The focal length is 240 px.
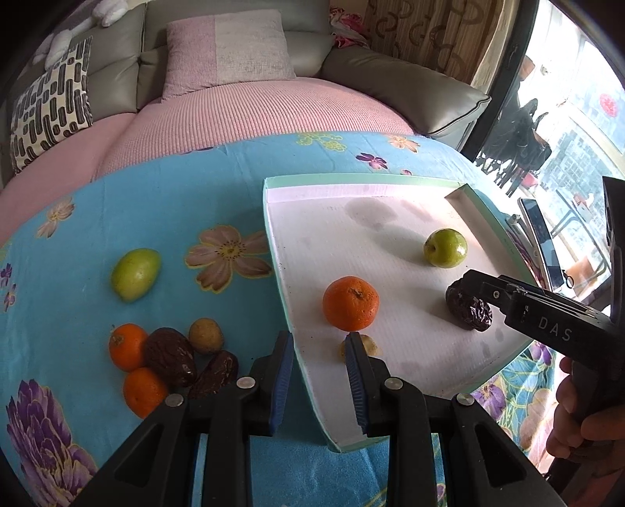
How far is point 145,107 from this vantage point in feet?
1.485

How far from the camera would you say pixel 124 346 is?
11.7cm

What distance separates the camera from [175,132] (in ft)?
1.045

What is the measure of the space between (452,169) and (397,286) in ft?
1.062

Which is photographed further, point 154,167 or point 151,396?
point 154,167

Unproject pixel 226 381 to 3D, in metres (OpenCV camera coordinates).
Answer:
(-0.054, 0.064, 0.127)

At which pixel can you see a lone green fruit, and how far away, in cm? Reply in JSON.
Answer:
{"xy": [135, 269], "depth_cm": 14.9}

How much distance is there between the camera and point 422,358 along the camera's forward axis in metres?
0.170

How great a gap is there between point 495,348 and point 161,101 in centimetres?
85.4

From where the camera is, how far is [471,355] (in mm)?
176

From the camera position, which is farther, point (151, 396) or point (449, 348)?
point (449, 348)

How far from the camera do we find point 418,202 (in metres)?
0.280

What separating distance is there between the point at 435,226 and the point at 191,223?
0.272 meters

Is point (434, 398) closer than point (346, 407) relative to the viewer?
Yes

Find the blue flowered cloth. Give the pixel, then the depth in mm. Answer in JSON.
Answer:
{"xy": [156, 211], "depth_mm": 212}

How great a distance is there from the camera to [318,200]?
247 mm

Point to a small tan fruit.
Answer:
(369,345)

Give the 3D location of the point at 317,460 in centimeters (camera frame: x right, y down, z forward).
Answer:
(0.0, 12.0, 12.2)

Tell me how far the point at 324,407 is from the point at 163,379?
0.349 feet

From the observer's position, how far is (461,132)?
1.746 feet
